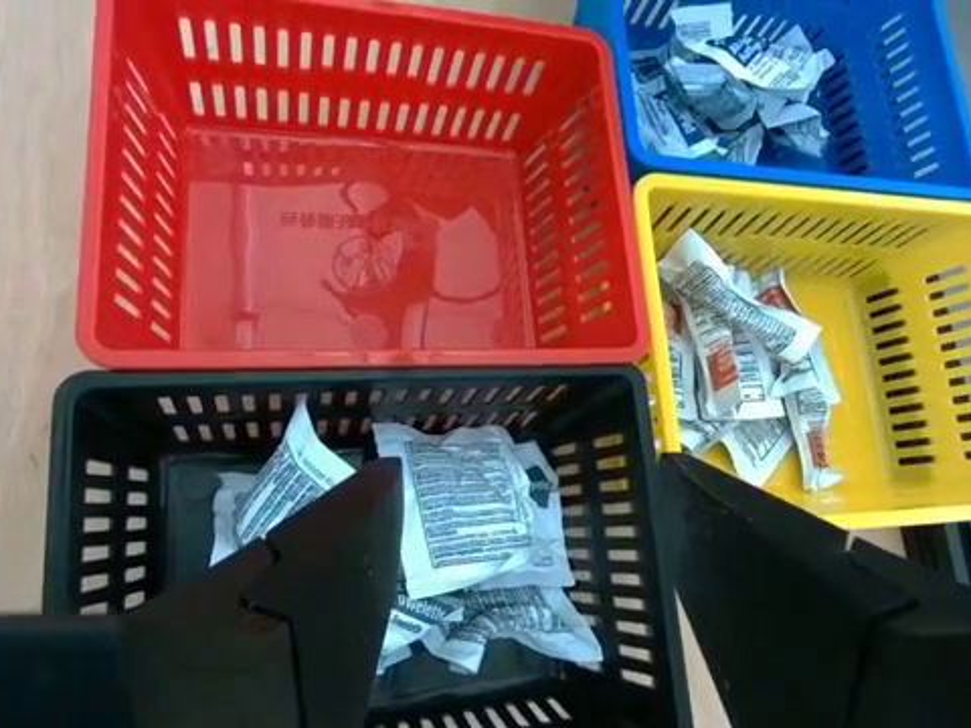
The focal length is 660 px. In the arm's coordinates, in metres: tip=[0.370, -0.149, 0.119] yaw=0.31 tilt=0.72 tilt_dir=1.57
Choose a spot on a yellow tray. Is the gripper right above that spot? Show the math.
Yellow tray: at (943, 456)
Where the gripper would land: (425, 522)
Offset right in the image ≈ 0.206 m
Offset up in the image ≈ 0.031 m
Image right, in the arm's axes = (cos(yaw), sin(yaw)) = (cos(0.31), sin(0.31)) = (0.952, 0.305)
Image up, in the arm's axes = (-sin(yaw), cos(yaw)) = (-0.305, 0.952)
Move = offset right × image right + offset up × image up = 0.206 × (0.952, 0.305) + 0.031 × (-0.305, 0.952) = (0.187, 0.092) m
New position = tip + move = (0.370, -0.149) + (0.187, 0.092) = (0.557, -0.057) m
Length of the move = √(0.187² + 0.092²) = 0.208 m
Lined up (within 0.02 m)? 0.208 ≥ 0.02, so no
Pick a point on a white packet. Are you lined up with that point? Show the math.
White packet: at (468, 504)
Where the gripper would land: (425, 522)
Offset right in the image ≈ 0.013 m
Offset up in the image ≈ 0.005 m
Image right, in the arm's axes = (cos(yaw), sin(yaw)) = (cos(0.31), sin(0.31)) = (0.952, 0.305)
Image up, in the arm's axes = (-sin(yaw), cos(yaw)) = (-0.305, 0.952)
Move = offset right × image right + offset up × image up = 0.013 × (0.952, 0.305) + 0.005 × (-0.305, 0.952) = (0.011, 0.009) m
New position = tip + move = (0.370, -0.149) + (0.011, 0.009) = (0.381, -0.140) m
Length of the move = √(0.011² + 0.009²) = 0.014 m
Lined up (within 0.02 m)? 0.014 < 0.02, so yes
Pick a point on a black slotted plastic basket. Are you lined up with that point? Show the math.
Black slotted plastic basket: at (152, 431)
Where the gripper would land: (425, 522)
Offset right in the image ≈ -0.077 m
Offset up in the image ≈ 0.023 m
Image right, in the arm's axes = (cos(yaw), sin(yaw)) = (cos(0.31), sin(0.31)) = (0.952, 0.305)
Image up, in the arm's axes = (-sin(yaw), cos(yaw)) = (-0.305, 0.952)
Move = offset right × image right + offset up × image up = -0.077 × (0.952, 0.305) + 0.023 × (-0.305, 0.952) = (-0.080, -0.002) m
New position = tip + move = (0.370, -0.149) + (-0.080, -0.002) = (0.290, -0.151) m
Length of the move = √((-0.080)² + (-0.002)²) = 0.080 m
Lined up (within 0.02 m)? 0.080 ≥ 0.02, so no
